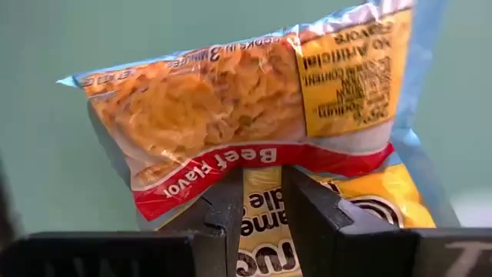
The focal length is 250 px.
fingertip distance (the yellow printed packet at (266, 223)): 0.7 in.
